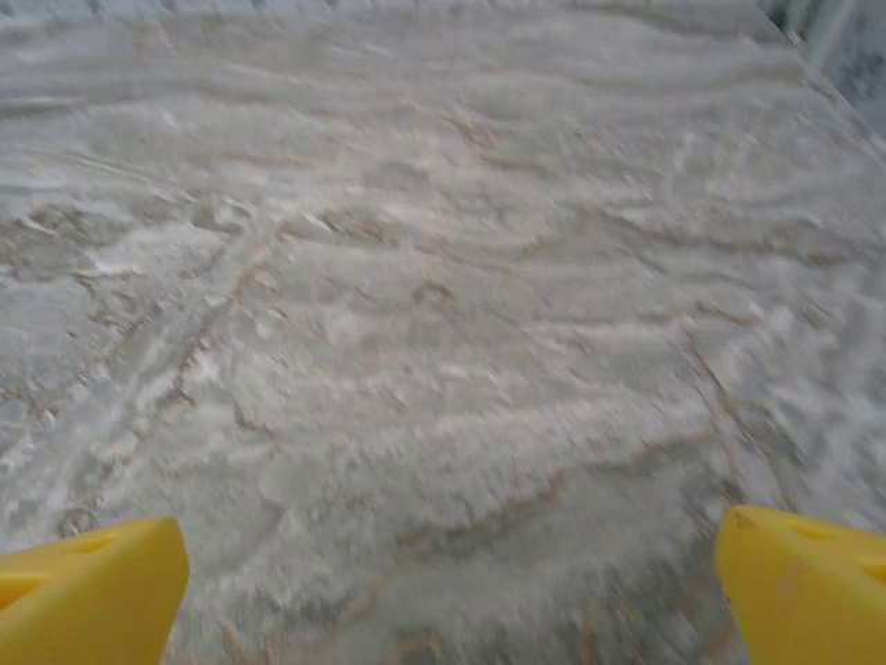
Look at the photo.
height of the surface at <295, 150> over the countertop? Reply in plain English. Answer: The surface at <295, 150> is 0.0 inches above the countertop.
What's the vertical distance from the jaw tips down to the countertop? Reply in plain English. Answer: The fingertips are 2.5 inches off the countertop.
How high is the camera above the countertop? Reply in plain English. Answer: The lens's height over the countertop is 6.3 inches.
